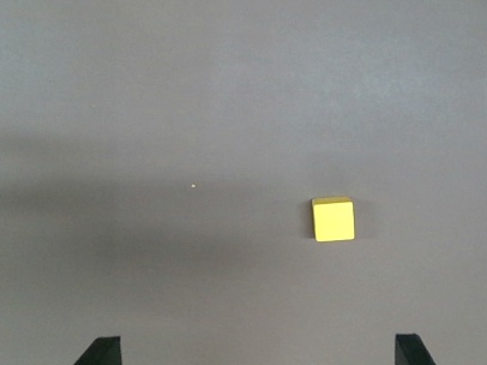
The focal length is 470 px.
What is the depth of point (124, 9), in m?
0.612
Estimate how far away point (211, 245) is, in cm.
65.1
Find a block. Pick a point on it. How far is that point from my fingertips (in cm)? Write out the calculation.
Where the fingertips would meet: at (259, 343), depth ≈ 16.4 cm
Block: at (334, 220), depth ≈ 59.5 cm
Ahead = object depth − fingertip depth = 59.5 − 16.4 = 43.1 cm
Right of the fingertips ≈ 6.8 cm
Down from the fingertips ≈ -0.1 cm
Straight-line distance = √(ahead² + right² + down²) = √(43.1² + 6.8² + (-0.1)²) = 43.6 cm
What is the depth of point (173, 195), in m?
0.642
